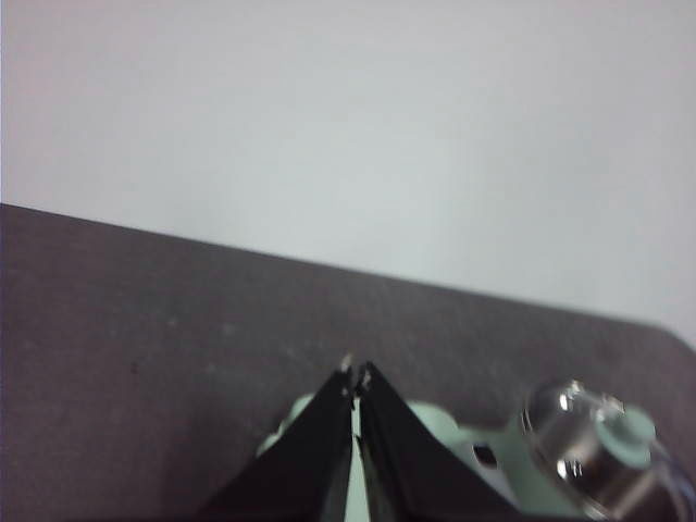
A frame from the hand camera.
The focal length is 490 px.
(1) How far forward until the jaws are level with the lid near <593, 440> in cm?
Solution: 25.6 cm
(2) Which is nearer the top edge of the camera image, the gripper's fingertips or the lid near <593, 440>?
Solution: the gripper's fingertips
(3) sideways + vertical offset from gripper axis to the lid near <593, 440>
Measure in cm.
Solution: 21.2 cm right / 23.6 cm down
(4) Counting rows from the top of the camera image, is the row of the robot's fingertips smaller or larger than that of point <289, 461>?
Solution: smaller
